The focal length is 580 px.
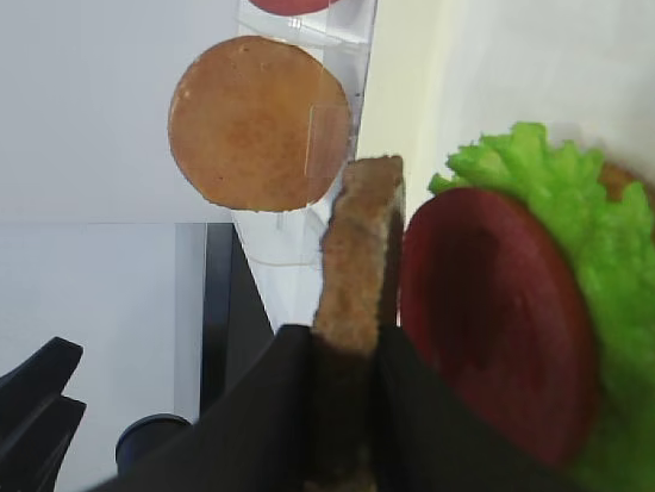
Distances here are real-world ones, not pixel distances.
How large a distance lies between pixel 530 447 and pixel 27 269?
866mm

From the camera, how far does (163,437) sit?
45.4cm

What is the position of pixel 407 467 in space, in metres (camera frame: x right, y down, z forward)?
(0.010, 0.027, 0.072)

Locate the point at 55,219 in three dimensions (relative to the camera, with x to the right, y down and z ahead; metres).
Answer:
(-0.340, -0.033, 0.747)

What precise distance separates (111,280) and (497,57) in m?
0.814

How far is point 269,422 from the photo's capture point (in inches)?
3.16

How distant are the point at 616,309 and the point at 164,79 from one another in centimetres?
69.0

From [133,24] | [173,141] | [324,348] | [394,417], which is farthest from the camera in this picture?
[133,24]

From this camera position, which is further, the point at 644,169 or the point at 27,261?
the point at 27,261

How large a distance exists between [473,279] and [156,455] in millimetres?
107

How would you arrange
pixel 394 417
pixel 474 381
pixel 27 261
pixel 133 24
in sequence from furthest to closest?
1. pixel 27 261
2. pixel 133 24
3. pixel 474 381
4. pixel 394 417

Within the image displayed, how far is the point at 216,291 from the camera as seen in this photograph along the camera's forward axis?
3.012 ft

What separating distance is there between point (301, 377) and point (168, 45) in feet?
2.271

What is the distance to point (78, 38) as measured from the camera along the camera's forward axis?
27.02 inches

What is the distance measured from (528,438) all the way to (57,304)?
0.878 m

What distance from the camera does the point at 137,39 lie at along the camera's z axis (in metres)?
0.700

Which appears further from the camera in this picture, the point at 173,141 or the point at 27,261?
the point at 27,261

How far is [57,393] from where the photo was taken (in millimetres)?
403

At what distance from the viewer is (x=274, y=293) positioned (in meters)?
0.550

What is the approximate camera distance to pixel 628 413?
119mm

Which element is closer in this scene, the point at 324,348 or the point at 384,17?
the point at 324,348

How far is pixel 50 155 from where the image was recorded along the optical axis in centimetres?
72.1

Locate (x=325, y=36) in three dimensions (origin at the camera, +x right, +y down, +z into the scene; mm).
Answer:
(-1, -126, 349)
